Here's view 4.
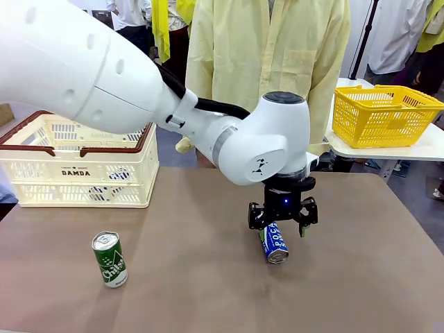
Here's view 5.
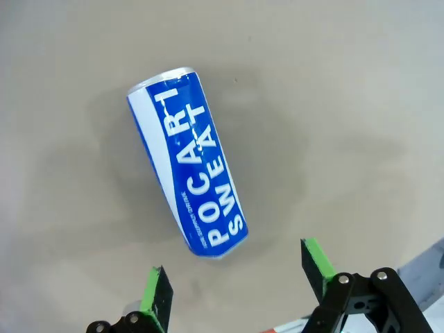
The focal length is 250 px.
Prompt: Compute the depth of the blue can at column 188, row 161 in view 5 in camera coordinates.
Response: 159 mm

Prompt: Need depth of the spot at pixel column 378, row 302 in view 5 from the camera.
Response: 84 mm

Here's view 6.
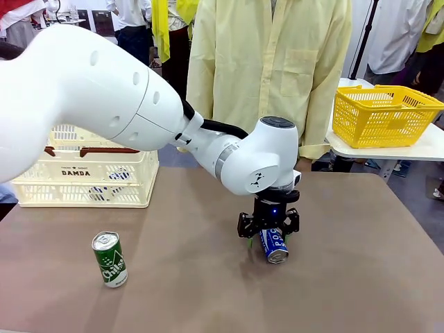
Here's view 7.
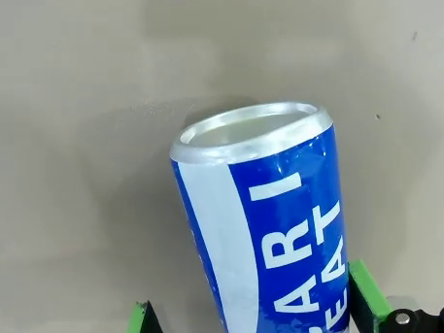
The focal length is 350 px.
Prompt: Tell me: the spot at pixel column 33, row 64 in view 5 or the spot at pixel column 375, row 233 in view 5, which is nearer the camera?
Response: The spot at pixel column 33, row 64 in view 5

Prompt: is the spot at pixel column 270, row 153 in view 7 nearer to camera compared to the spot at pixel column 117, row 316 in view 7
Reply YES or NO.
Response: YES

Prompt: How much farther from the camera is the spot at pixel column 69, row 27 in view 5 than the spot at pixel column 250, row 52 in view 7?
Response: 30 mm

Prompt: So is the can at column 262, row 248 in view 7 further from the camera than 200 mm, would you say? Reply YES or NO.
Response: NO

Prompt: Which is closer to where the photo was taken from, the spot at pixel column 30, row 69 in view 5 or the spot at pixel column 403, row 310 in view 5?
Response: The spot at pixel column 403, row 310 in view 5

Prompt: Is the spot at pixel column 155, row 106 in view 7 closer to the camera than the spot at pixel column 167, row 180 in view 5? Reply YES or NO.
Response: YES

